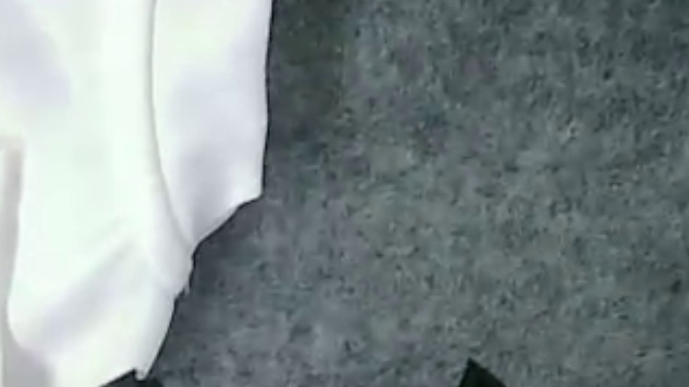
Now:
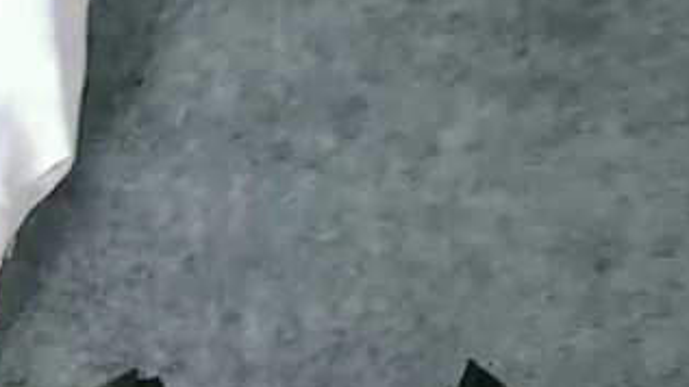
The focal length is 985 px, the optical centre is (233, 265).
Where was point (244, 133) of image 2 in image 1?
[324, 146]
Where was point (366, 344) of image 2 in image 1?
[433, 358]
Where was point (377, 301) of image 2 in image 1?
[446, 316]
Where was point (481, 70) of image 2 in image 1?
[563, 91]
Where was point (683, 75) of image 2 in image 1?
out of view
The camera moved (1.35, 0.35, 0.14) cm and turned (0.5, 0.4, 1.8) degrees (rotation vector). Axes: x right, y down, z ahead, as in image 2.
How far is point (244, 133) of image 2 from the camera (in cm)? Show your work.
Match in image 1: (324, 146)
Lens distortion: small
With the camera's turn undone = (324, 146) rotated by (-0.5, -0.4, -1.8) degrees = (313, 152)
Shift in x = 313 - 244 = 69 px
Pixels from centre = 313 - 233 = 80 px
Depth = (focal length * move right - pixels from centre * move ahead) / shift = (985 * 1.35 - 80 * 0.14) / 69 = (1329.75 - 11.2) / 69 = 1318.55 / 69 = 19.1 cm
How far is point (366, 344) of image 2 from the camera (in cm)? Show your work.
Match in image 1: (433, 358)
Lens distortion: small
With the camera's turn undone = (433, 358) rotated by (-0.5, -0.4, -1.8) degrees = (429, 360)
Shift in x = 429 - 366 = 63 px
Pixels from centre = 429 - 233 = 196 px
Depth = (focal length * move right - pixels from centre * move ahead) / shift = (985 * 1.35 - 196 * 0.14) / 63 = (1329.75 - 27.44) / 63 = 1302.31 / 63 = 20.7 cm
